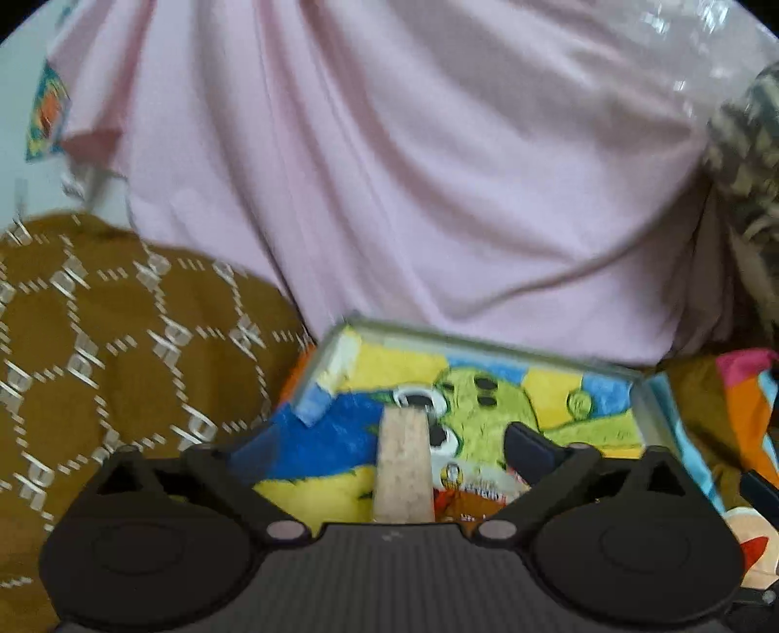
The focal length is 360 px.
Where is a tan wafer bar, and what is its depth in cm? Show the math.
Pixel: (403, 463)
Endpoints: (376, 465), (431, 465)
Apparent size = 431 - 376 = 55 px
Real size ≈ 3.5 cm
Distance = focal length × real size / apparent size = 360 × 3.5 / 55 = 22.9 cm
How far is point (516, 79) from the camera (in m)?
0.298
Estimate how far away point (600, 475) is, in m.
0.076
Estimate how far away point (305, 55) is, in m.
0.285
